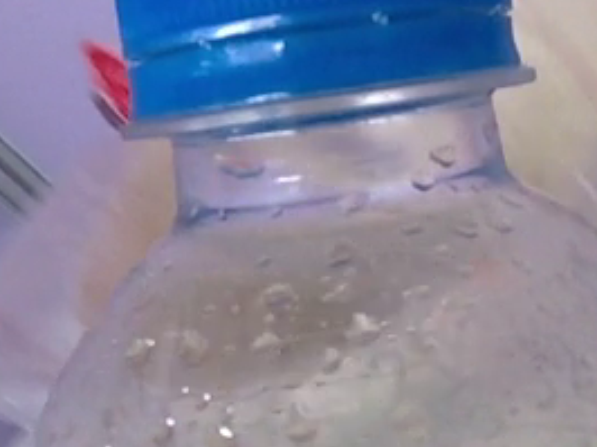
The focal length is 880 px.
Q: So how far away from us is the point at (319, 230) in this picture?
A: 0.079 m.
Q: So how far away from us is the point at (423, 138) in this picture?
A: 0.079 m.
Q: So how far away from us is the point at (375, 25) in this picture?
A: 0.074 m.
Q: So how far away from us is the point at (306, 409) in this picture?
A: 0.070 m.
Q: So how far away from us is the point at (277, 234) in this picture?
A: 0.079 m.
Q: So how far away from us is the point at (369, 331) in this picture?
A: 0.073 m.
